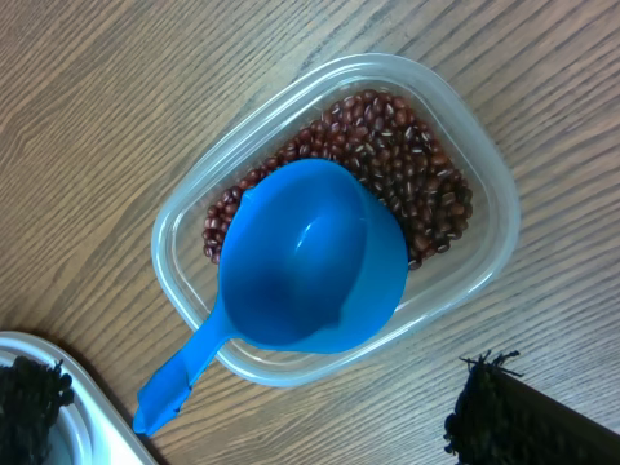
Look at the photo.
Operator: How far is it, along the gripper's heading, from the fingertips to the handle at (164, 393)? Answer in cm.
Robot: ~8.5 cm
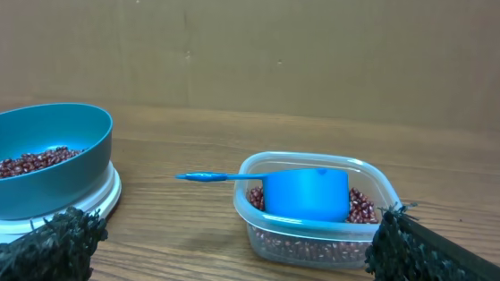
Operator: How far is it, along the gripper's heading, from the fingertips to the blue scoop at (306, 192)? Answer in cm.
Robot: ~13.5 cm
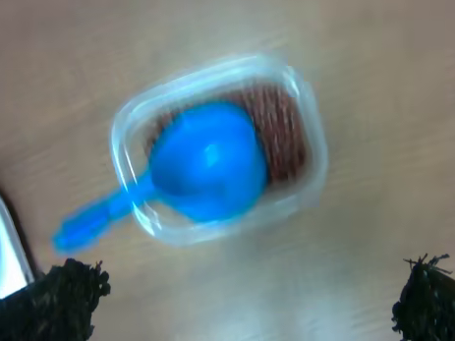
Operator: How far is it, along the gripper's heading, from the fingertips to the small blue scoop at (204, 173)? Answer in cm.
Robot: ~17.0 cm
